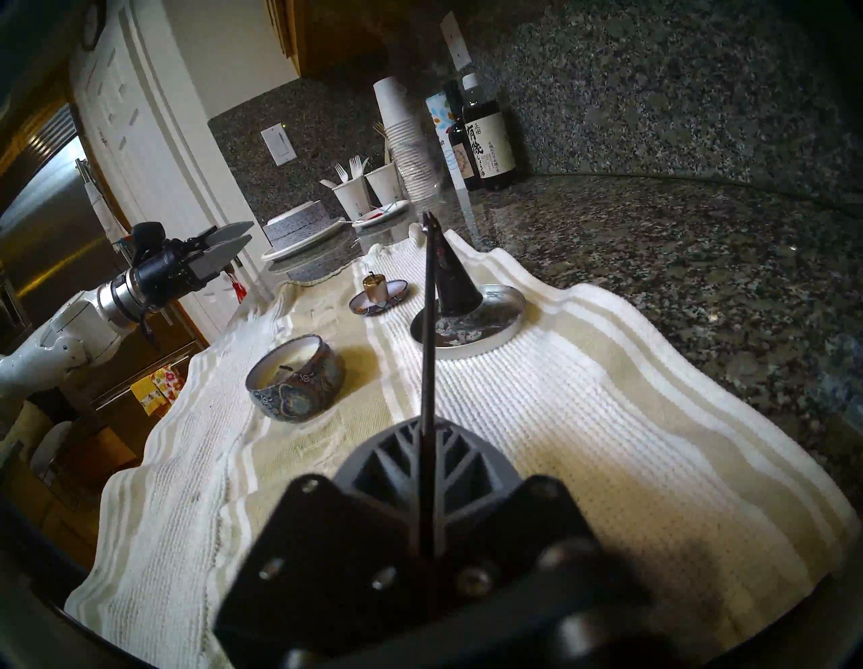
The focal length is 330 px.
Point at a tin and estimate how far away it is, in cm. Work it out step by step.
Location: (297, 377)
Opposite edges: (264, 413), (330, 347)
Size in the image = sqrt((330 - 264)^2 + (413 - 347)^2) = 93 px
Physical size: about 5.9 cm
Depth = focal length * physical size / size in the image = 330 * 5.9 / 93 = 20.9 cm
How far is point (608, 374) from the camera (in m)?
0.138
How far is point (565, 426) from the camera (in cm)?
13.5
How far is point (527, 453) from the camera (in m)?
0.131
